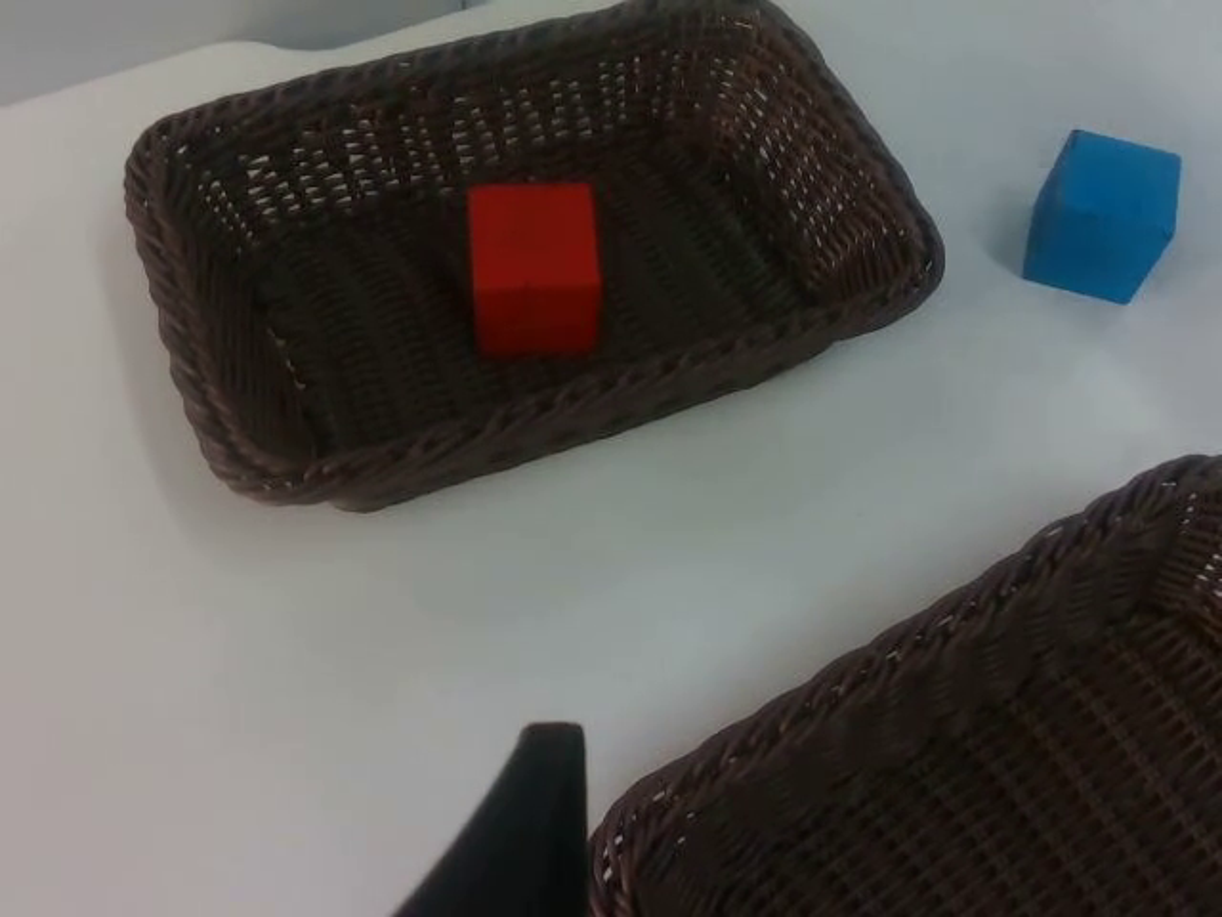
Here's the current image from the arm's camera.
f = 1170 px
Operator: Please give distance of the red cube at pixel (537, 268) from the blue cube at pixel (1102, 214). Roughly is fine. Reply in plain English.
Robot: It's about 245 millimetres.
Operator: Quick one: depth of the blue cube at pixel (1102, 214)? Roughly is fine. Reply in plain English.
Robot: I'd estimate 503 millimetres.
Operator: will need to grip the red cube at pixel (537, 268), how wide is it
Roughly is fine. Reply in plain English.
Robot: Maybe 50 millimetres.
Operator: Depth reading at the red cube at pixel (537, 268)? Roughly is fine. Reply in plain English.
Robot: It's roughly 448 millimetres from the lens.
